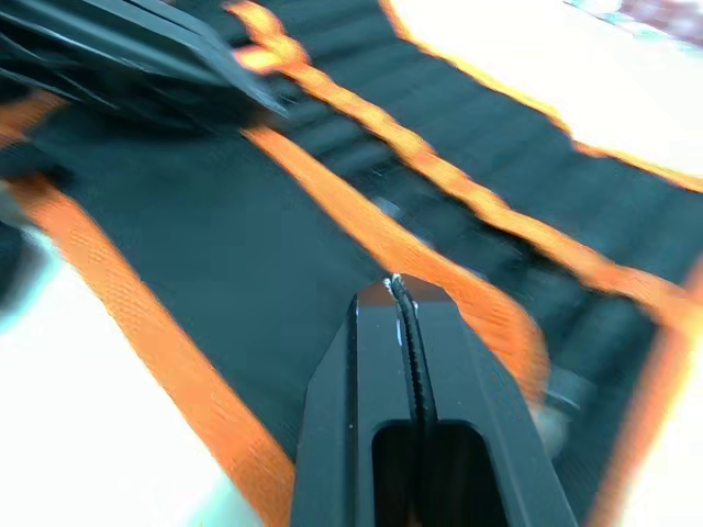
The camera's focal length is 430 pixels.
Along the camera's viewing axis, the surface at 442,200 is 13.7 centimeters out.
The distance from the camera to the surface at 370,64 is 17.8 centimeters.
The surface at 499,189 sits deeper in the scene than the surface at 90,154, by 2.0 centimeters.
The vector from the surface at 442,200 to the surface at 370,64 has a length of 7.7 centimeters.
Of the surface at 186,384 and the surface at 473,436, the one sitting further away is the surface at 186,384.
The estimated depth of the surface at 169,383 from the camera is 9.2 centimeters.
